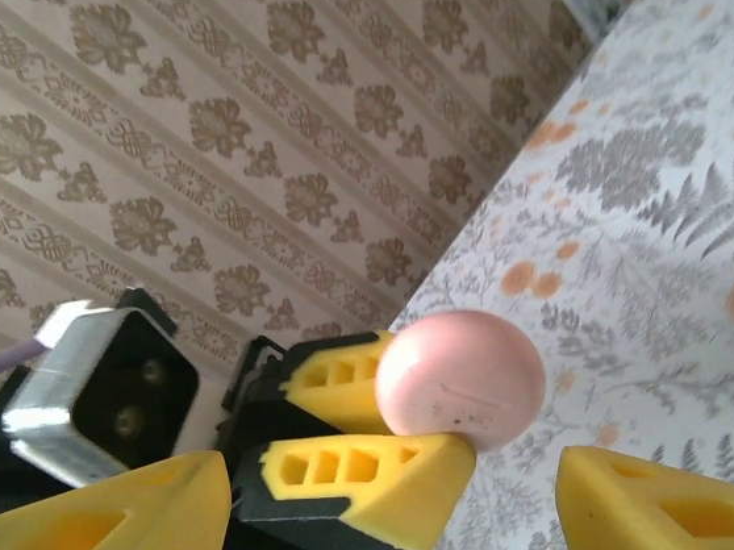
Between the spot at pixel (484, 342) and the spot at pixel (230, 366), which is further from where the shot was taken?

the spot at pixel (230, 366)

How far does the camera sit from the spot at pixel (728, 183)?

0.379 metres

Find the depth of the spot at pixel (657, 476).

0.074 metres

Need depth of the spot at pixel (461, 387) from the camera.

0.137 metres

